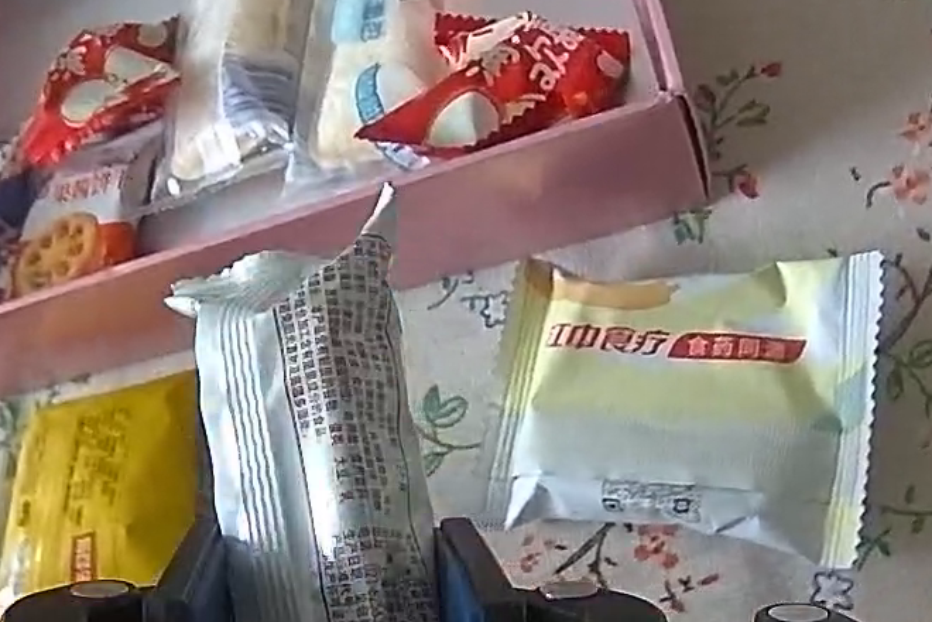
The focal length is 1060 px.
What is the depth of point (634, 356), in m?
0.215
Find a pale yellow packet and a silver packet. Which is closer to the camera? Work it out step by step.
Pale yellow packet: at (689, 402), depth ≈ 20.3 cm
Silver packet: at (333, 488), depth ≈ 12.5 cm
Depths: 12.5 < 20.3
Closer to the camera: silver packet
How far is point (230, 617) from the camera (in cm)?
12.4
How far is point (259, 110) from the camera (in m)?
0.282
